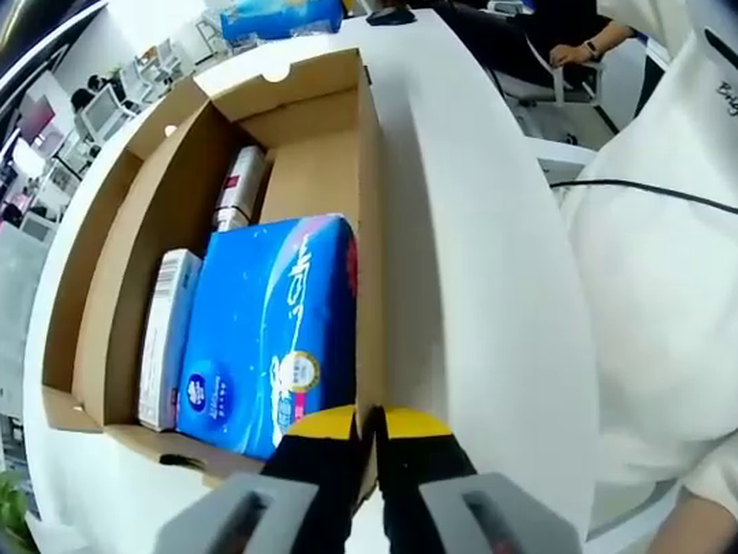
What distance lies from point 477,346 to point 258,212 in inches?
8.47

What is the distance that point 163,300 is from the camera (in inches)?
5.89

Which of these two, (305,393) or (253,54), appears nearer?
(305,393)

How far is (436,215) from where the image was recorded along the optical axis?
21.8 cm

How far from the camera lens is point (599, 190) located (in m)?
0.198

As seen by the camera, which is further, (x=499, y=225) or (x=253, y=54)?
(x=253, y=54)

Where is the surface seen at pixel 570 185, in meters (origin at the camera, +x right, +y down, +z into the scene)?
(0.211, -0.096, 0.235)

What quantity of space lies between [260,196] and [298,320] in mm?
173

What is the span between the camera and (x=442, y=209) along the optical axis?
21.9 cm

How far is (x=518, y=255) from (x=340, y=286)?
0.134 m

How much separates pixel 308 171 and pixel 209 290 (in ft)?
0.495

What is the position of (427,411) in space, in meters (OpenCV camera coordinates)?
(0.037, 0.083, 0.163)

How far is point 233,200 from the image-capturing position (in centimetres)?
22.0

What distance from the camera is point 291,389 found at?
0.397ft

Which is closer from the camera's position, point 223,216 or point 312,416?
point 312,416

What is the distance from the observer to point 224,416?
4.72 inches

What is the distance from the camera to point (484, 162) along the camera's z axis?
232 mm

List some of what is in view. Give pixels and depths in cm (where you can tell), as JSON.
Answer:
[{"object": "slim bottle", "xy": [239, 189], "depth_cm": 22.6}, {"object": "white carton", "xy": [167, 339], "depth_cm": 13.9}, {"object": "black cable", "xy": [671, 193]}, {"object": "open cardboard shoe box", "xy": [315, 175], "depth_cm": 25.0}, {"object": "blue tissue pack", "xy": [267, 339], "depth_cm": 13.2}, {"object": "white table", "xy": [479, 264], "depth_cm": 19.5}]
